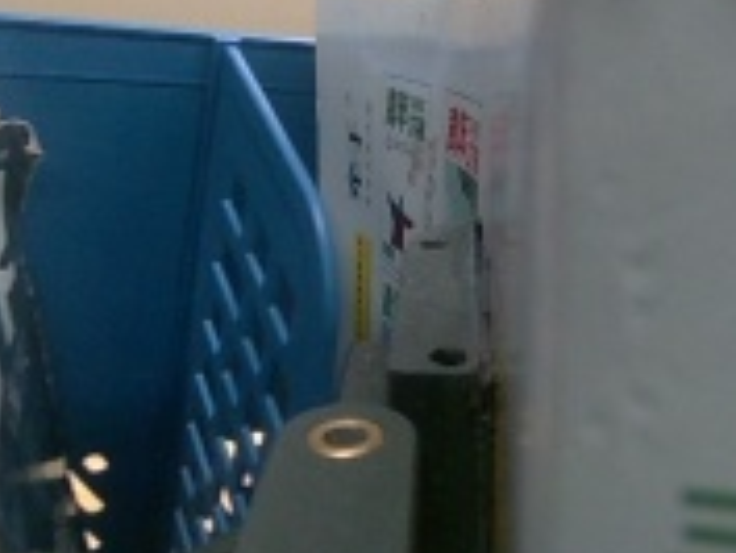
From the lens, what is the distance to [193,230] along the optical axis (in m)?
0.235

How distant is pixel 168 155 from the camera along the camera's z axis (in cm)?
22.4

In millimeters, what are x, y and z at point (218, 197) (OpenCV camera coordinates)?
(-35, -19, 219)

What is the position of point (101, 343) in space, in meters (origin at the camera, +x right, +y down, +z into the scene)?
(-0.070, 0.018, 0.251)

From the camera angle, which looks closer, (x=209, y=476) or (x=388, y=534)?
(x=388, y=534)

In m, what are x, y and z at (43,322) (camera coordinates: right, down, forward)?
(-0.081, 0.011, 0.240)

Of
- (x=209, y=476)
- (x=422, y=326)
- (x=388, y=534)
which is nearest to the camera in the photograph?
(x=388, y=534)

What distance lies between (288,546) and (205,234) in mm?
169

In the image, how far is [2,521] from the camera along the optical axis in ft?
0.613

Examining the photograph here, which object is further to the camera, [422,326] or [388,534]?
[422,326]

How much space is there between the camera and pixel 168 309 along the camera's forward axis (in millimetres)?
252

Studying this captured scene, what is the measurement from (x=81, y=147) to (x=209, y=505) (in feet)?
0.314

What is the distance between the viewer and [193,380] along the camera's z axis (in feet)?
0.820

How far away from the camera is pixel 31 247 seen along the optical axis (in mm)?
227

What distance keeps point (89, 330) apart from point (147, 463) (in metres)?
0.057

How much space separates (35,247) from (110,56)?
52 mm

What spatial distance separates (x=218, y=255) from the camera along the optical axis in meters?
0.222

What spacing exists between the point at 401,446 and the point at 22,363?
0.544ft

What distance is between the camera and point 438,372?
85mm

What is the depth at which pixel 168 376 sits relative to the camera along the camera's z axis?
0.266 metres

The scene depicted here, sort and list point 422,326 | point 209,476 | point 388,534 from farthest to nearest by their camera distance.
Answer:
point 209,476 → point 422,326 → point 388,534

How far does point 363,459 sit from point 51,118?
15.8 cm
